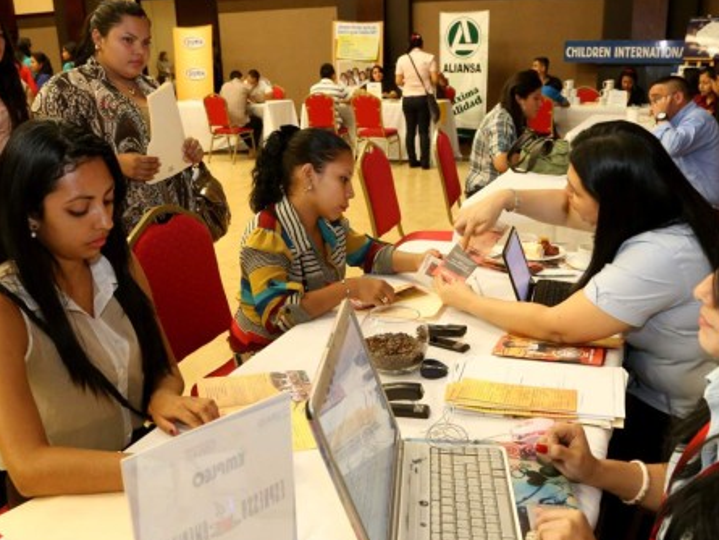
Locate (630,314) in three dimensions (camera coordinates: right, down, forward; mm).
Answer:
(629, 103, 1540)

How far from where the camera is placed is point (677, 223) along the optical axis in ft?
5.28

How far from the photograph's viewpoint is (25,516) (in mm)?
1084

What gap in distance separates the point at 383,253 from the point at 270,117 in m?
6.19

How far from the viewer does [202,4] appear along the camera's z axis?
11729mm

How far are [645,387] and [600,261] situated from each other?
368 mm

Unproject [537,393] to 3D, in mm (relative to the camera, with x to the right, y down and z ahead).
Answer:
(370, 257, 1393)

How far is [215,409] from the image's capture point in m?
1.36

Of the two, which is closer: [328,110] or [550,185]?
[550,185]

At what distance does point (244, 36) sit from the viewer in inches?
431

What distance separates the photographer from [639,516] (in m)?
1.50

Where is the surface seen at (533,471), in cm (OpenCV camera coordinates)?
(30, 35, 115)

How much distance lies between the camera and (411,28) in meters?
9.78

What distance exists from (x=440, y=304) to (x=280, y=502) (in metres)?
1.15

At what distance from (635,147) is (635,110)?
5362 millimetres

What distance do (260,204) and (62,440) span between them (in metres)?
0.93

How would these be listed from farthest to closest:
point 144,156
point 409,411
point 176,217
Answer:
point 144,156 → point 176,217 → point 409,411

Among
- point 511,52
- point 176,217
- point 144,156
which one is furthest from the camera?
point 511,52

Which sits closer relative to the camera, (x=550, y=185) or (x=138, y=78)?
(x=138, y=78)

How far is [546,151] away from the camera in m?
3.94

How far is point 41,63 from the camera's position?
29.7 feet

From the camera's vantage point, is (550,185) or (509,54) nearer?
(550,185)

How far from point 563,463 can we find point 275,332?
3.54ft
